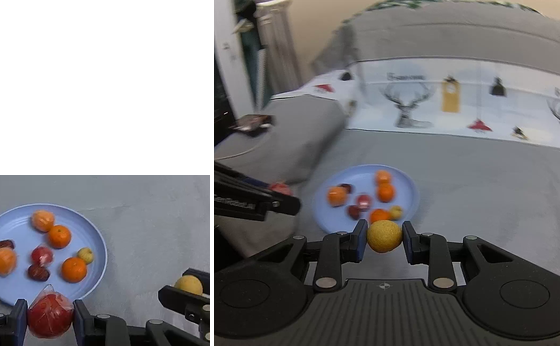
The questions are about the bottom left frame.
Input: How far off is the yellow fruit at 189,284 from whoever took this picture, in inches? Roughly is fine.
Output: 7
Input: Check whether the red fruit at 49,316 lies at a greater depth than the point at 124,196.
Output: no
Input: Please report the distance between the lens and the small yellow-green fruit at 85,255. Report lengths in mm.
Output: 357
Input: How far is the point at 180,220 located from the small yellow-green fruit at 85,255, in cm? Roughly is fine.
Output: 23
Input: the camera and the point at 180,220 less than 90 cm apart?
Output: yes
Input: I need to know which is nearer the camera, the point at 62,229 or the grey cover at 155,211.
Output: point at 62,229
